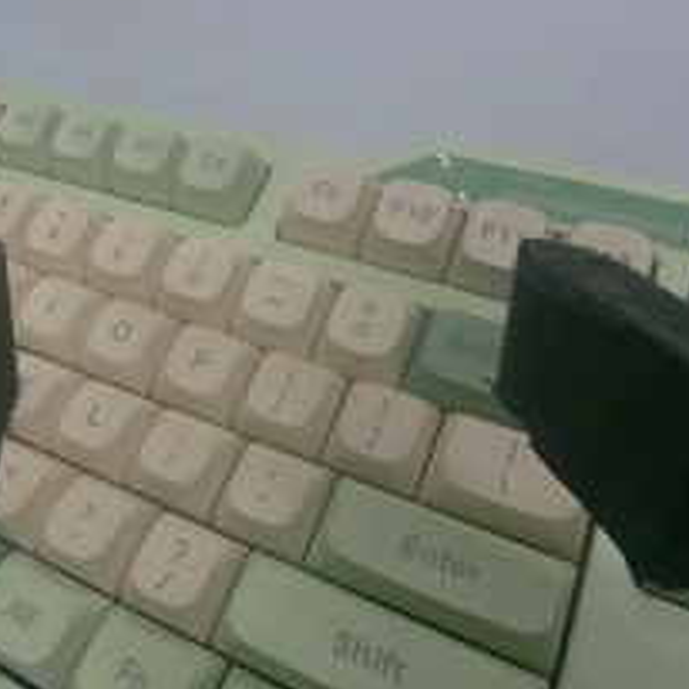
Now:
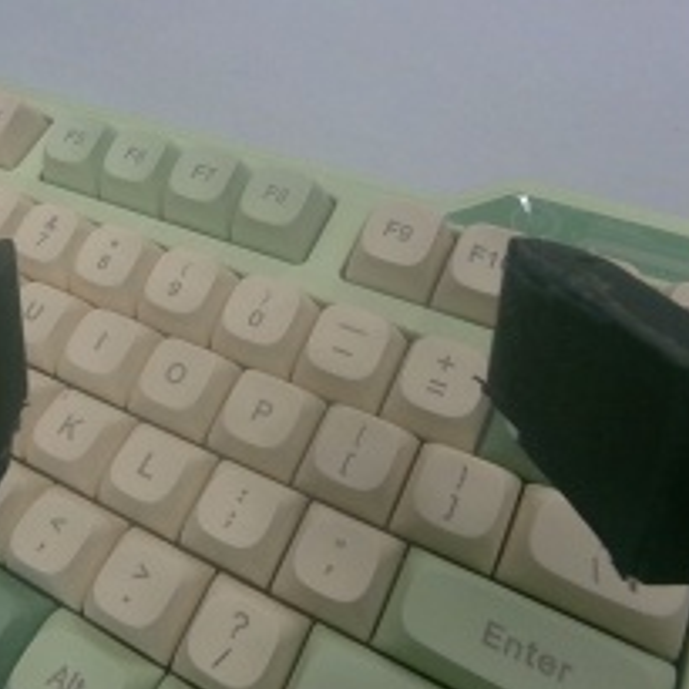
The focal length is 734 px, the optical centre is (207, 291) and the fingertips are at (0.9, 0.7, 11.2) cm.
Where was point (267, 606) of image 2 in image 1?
[205, 536]
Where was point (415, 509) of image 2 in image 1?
[341, 440]
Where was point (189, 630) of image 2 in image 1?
[134, 560]
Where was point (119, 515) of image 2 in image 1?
[69, 464]
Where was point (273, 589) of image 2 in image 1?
[214, 522]
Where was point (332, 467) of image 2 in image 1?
[265, 408]
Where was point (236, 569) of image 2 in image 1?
[177, 505]
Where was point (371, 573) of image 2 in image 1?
[300, 499]
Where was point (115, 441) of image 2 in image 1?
[65, 396]
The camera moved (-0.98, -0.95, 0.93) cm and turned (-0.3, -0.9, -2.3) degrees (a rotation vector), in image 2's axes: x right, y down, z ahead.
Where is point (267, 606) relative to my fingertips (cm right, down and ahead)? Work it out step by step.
Same point in image 1: (205, 536)
Lens distortion: small
Without the rotation = (205, 536) rotated by (0.3, 0.9, 2.3) degrees = (207, 532)
Parallax in y = 532 - 606 = -74 px
Pixels from centre = 532 - 291 = 241 px
Depth = (focal length * move down - pixels from centre * move ahead) / parallax = (734 * (-0.95) - 241 * 0.93) / (-74) = (-697.3 - 224.13) / (-74) = -921.43 / (-74) = 12.5 cm
Right of the camera = (x - centre x) * depth / focal length = (267 - 207) * 12.5 / 734 = 1.0 cm
Down from the camera = (y - centre y) * depth / focal length = (606 - 291) * 12.5 / 734 = 5.4 cm
Offset = (right, down, depth) - fingertips = (1.0, 5.4, 12.5) - (0.9, 0.7, 11.2) = (0.1, 4.7, 1.3) cm
Is that point where the fingertips would close? no
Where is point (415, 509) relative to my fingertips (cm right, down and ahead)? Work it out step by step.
Same point in image 1: (341, 440)
Lens distortion: small
Without the rotation = (341, 440) rotated by (0.3, 0.9, 2.3) degrees = (347, 442)
Parallax in x = 347 - 415 = -68 px
Pixels from centre = 347 - 207 = 140 px
Depth = (focal length * move right - pixels from centre * move ahead) / parallax = (734 * (-0.98) - 140 * 0.93) / (-68) = (-719.32 - 130.2) / (-68) = -849.52 / (-68) = 12.5 cm
Right of the camera = (x - centre x) * depth / focal length = (415 - 207) * 12.5 / 734 = 3.5 cm
Down from the camera = (y - centre y) * depth / focal length = (509 - 291) * 12.5 / 734 = 3.7 cm
Offset = (right, down, depth) - fingertips = (3.5, 3.7, 12.5) - (0.9, 0.7, 11.2) = (2.6, 3.0, 1.3) cm
Is that point where the fingertips would close? no
